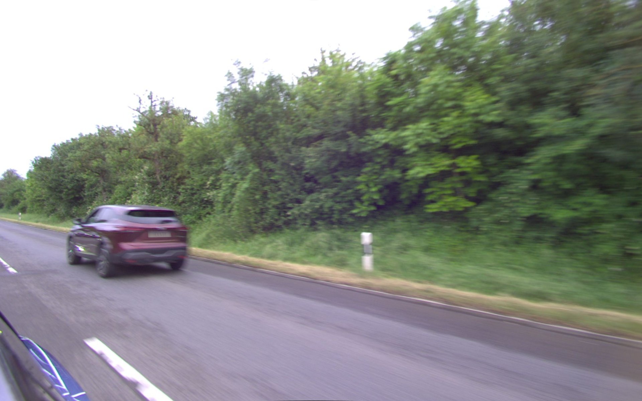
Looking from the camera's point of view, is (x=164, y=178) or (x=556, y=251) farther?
(x=164, y=178)

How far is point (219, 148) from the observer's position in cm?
1574

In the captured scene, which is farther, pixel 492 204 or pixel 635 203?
pixel 492 204

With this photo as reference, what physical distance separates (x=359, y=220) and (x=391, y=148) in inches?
115

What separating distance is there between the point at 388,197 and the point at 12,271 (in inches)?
428

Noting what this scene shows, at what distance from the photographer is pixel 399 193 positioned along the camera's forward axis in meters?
12.4

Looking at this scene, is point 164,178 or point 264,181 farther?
point 164,178

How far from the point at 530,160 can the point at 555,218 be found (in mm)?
1715

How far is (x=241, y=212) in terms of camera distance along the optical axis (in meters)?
13.6

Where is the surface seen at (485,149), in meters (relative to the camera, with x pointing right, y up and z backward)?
(5.11, 1.47, -10.05)

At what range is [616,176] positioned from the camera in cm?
766

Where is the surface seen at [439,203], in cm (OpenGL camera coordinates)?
(383, -12, -1034)

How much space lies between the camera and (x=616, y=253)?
24.1 ft

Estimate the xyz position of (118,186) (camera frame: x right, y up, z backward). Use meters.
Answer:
(-16.63, 1.03, -28.03)

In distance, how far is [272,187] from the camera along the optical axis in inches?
540

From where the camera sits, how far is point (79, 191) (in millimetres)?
33608

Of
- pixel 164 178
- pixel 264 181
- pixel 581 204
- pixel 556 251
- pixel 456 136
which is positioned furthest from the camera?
pixel 164 178

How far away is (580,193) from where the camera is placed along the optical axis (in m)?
7.92

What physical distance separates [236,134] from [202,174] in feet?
12.7

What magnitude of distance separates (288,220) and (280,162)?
8.08ft

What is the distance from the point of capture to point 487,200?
11578 mm

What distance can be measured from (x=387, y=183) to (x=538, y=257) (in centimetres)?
540

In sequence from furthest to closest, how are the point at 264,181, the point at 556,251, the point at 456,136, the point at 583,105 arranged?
the point at 264,181 → the point at 456,136 → the point at 583,105 → the point at 556,251
